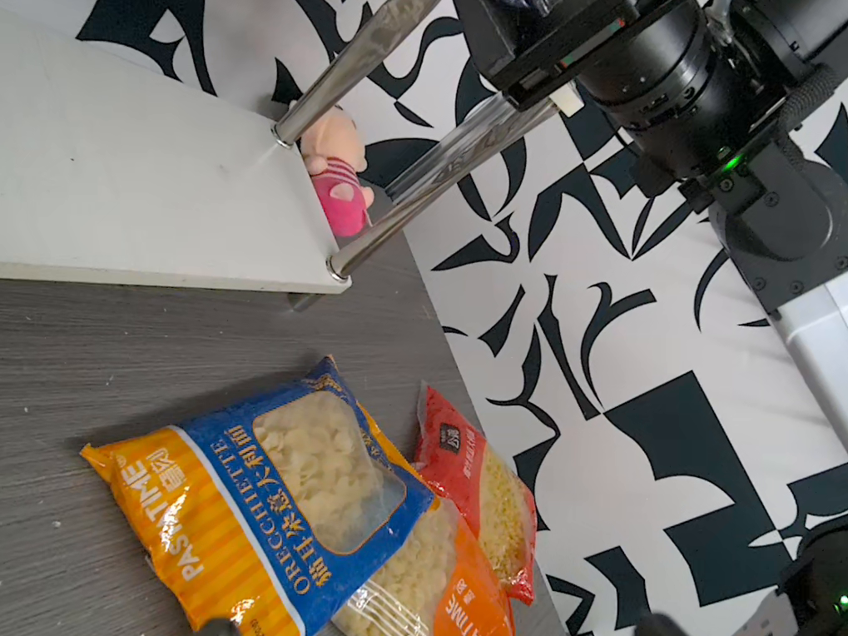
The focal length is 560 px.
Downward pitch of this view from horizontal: 26 degrees
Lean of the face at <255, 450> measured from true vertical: 81 degrees
